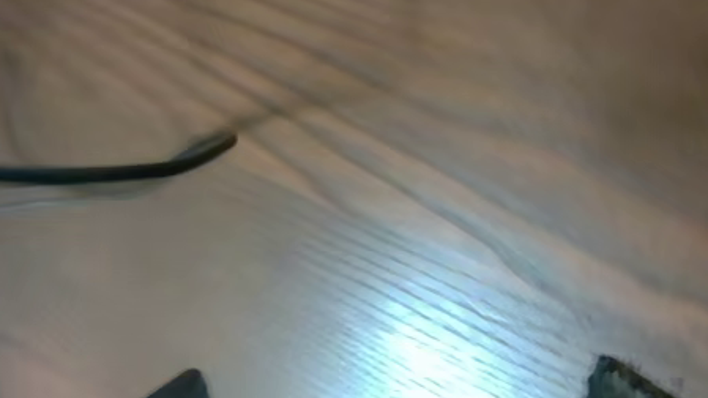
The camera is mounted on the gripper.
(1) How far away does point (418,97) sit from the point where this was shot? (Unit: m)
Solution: 0.199 m.
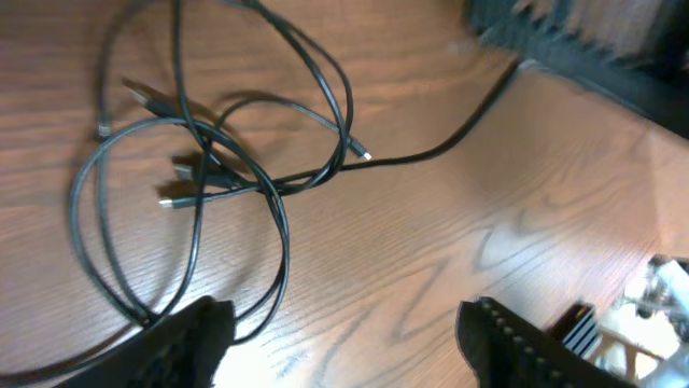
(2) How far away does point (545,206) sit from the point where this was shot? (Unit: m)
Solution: 0.506 m.
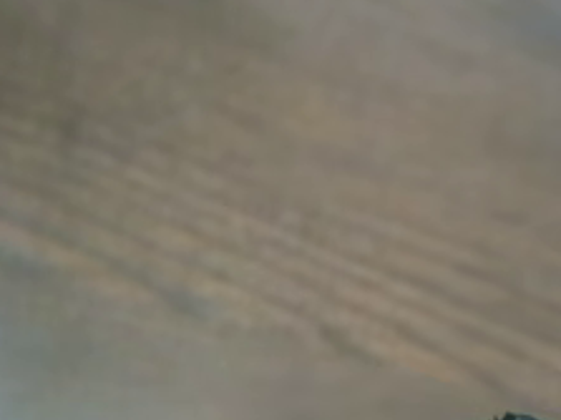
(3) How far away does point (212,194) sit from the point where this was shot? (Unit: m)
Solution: 0.405 m.
